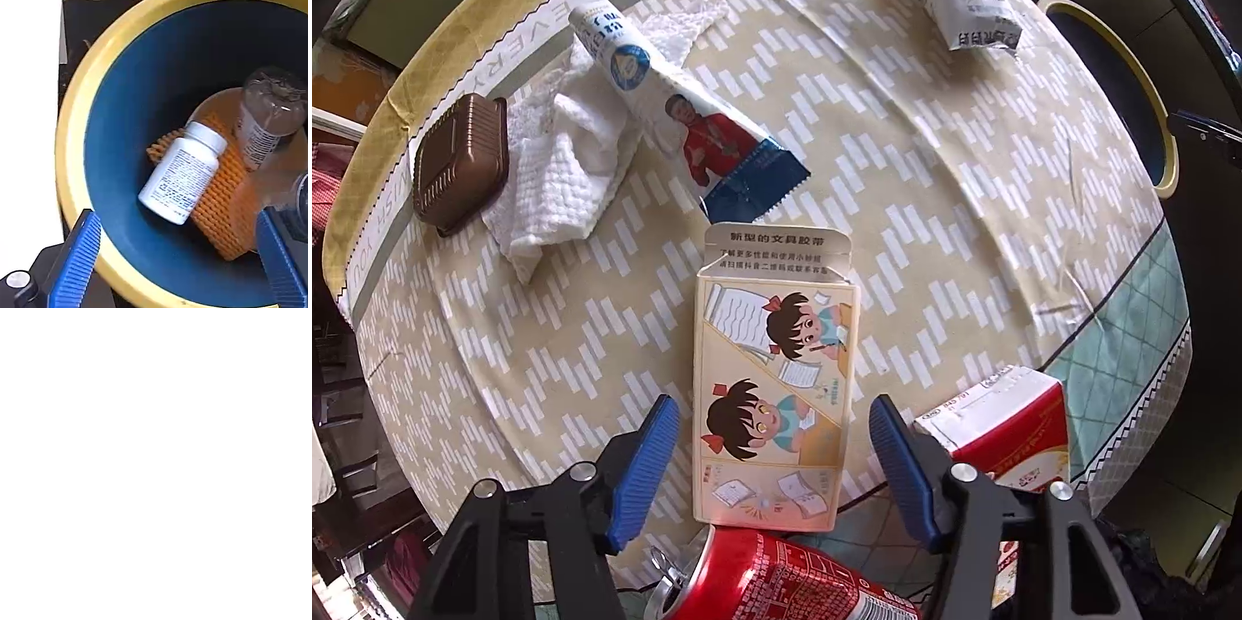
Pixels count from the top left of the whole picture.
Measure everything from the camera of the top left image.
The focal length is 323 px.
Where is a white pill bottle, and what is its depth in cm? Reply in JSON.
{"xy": [182, 172], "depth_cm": 26.1}
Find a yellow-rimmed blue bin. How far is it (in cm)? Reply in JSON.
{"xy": [93, 86], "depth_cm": 21.0}
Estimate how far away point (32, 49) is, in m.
0.186
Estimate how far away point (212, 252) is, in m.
0.287
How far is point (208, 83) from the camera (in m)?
0.311
